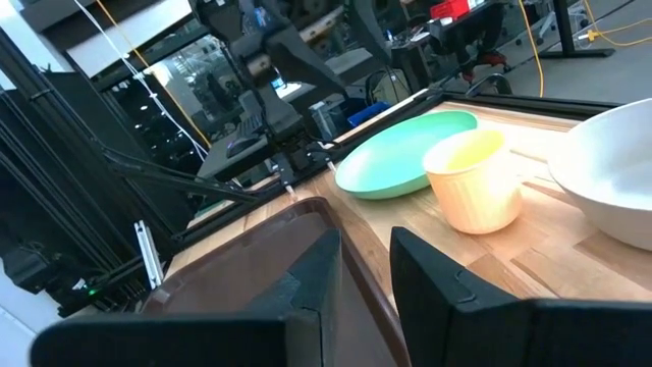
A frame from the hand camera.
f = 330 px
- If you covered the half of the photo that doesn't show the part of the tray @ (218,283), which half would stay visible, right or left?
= left
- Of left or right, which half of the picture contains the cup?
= right
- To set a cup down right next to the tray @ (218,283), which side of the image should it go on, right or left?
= left
